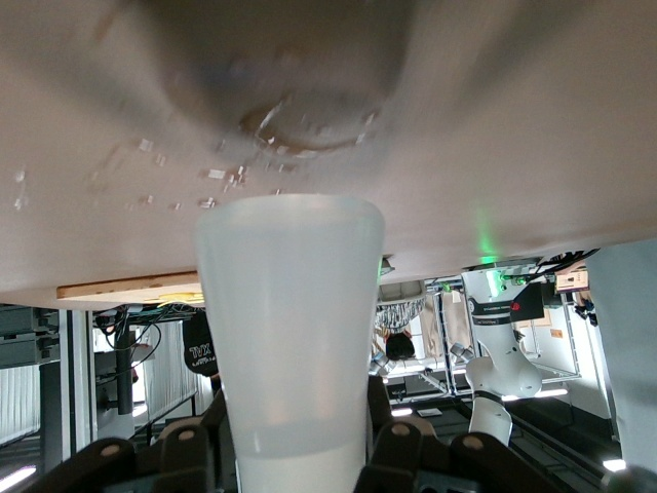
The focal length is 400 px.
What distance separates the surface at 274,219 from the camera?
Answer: 11.5 cm
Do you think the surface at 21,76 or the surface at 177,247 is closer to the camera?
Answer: the surface at 21,76
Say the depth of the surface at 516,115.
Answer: 16.4 cm
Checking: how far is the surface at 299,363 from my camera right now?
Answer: 11.8 cm
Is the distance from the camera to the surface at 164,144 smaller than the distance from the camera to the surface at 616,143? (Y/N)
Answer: Y
